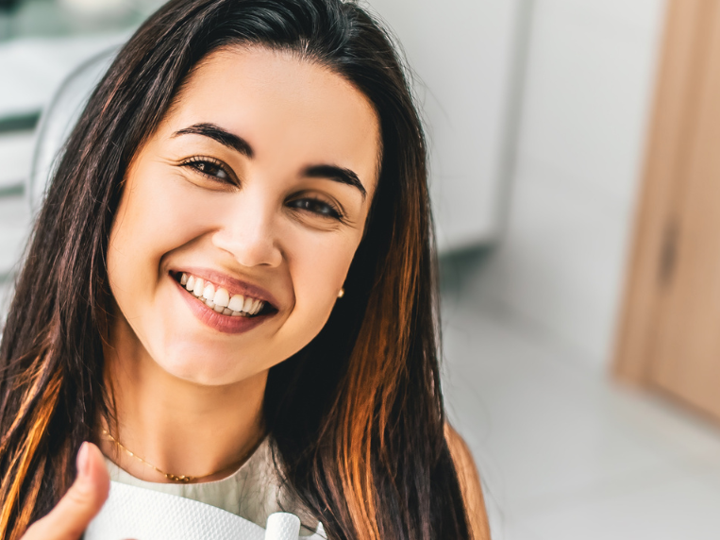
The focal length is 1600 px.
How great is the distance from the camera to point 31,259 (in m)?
1.03

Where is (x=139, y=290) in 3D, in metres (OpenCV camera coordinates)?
(-0.14, 0.01, 0.99)

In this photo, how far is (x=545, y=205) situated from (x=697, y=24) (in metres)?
0.53

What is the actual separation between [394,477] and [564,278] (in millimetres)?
2238

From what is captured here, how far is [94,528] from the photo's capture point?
1012 mm

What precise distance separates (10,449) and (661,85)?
2.20 meters

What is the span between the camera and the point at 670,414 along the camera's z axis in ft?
10.2

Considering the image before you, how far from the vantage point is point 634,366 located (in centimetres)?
320

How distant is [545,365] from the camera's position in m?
3.25

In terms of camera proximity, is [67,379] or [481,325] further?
[481,325]

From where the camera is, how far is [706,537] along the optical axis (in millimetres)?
2652

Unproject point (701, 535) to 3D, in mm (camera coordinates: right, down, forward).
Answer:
(555, 434, 2656)

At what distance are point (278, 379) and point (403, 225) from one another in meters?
0.16

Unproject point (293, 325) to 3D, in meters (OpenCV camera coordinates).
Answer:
(-0.04, 0.03, 0.99)

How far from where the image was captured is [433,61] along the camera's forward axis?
3.17 m

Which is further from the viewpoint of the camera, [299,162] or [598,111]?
[598,111]

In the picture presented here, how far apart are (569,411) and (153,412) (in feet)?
6.74

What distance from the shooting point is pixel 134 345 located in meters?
1.07

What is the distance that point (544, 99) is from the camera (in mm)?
3290

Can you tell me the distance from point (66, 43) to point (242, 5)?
4.39 ft

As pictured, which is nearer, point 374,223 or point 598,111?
point 374,223
